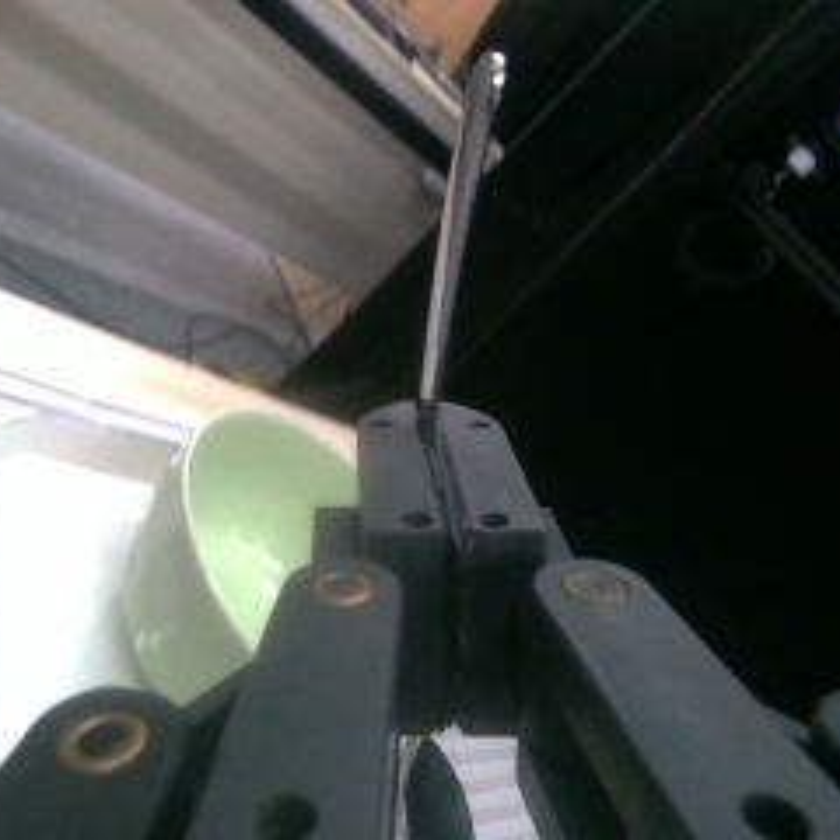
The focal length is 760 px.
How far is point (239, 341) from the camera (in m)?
1.930
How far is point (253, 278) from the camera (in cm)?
209.9
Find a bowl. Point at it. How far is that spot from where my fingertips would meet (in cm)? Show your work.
Where the fingertips would meet: at (416, 470), depth ≈ 11.4 cm
Bowl: at (218, 603), depth ≈ 19.8 cm
Ahead = object depth − fingertip depth = 19.8 − 11.4 = 8.4 cm
Right of the fingertips ≈ -4.4 cm
Down from the fingertips ≈ 4.0 cm
Total distance = √(ahead² + right² + down²) = √(8.4² + (-4.4)² + 4.0²) = 10.3 cm
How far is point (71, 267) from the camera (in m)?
1.605
